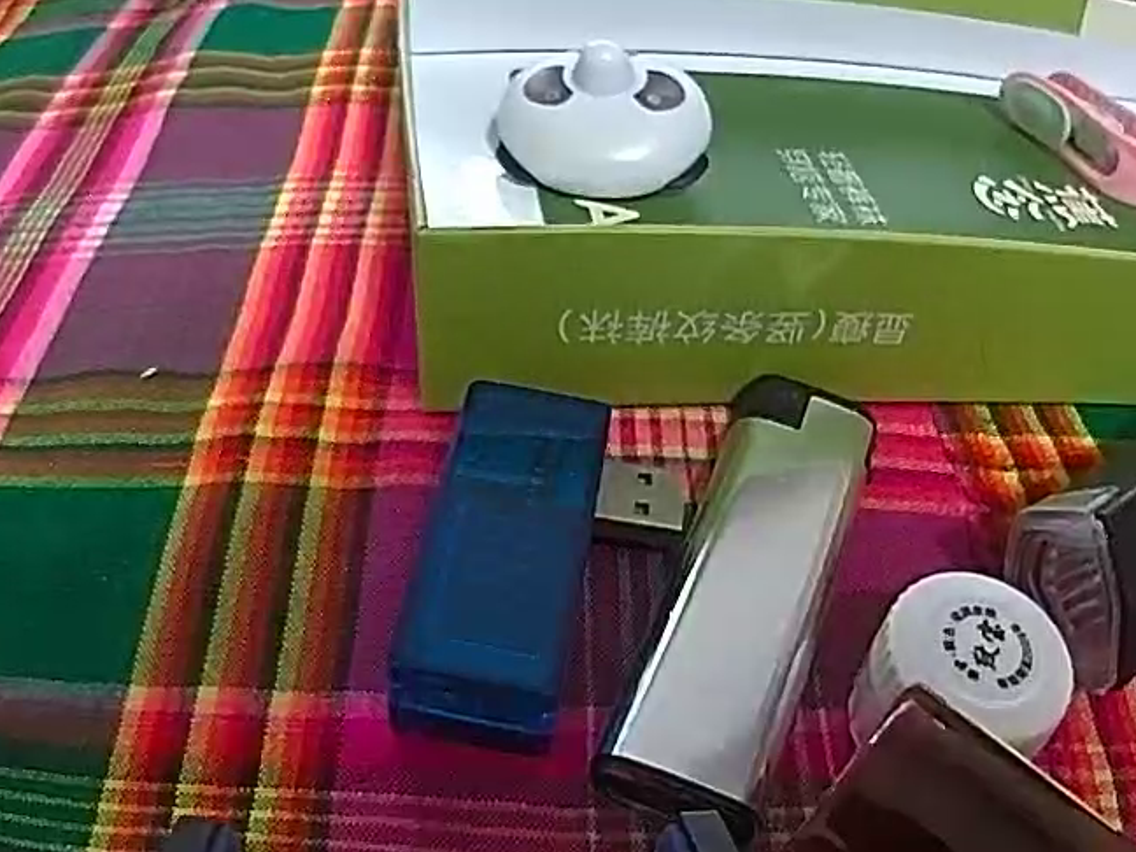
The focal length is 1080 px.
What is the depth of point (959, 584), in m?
0.129
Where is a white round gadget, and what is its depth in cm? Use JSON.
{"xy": [603, 123], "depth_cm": 20.7}
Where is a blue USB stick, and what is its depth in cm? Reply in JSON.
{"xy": [507, 561], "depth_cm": 13.7}
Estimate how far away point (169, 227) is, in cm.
21.5
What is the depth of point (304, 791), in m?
0.133
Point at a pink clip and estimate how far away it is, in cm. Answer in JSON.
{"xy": [1086, 132], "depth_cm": 22.5}
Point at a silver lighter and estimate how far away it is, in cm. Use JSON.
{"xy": [752, 596], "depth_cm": 14.0}
